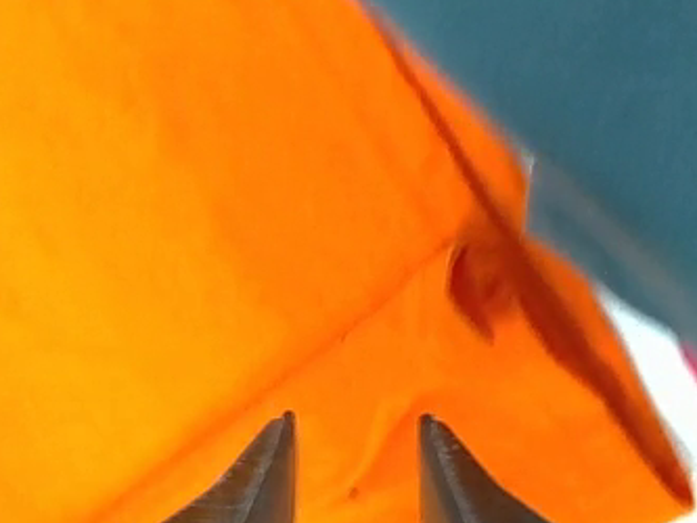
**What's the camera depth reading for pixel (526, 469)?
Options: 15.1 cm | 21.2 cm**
21.2 cm

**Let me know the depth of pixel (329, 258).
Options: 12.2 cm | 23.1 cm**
23.1 cm

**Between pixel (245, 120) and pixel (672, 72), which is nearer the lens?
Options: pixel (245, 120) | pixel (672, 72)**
pixel (672, 72)

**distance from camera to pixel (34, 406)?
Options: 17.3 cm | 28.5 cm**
28.5 cm

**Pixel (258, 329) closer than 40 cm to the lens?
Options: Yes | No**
Yes

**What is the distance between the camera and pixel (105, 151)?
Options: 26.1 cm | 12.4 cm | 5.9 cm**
26.1 cm

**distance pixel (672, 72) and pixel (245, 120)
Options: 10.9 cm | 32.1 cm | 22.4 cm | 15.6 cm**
15.6 cm

